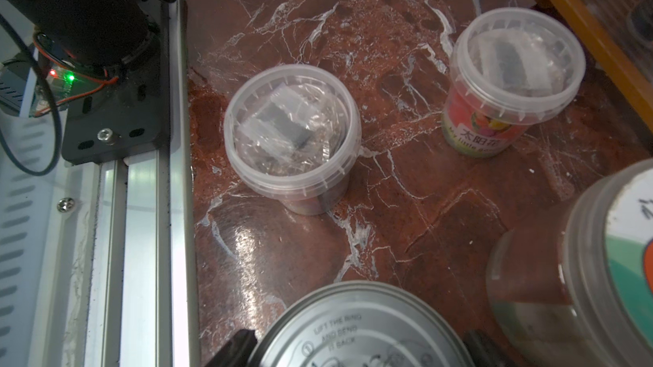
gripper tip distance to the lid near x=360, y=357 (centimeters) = 1.3
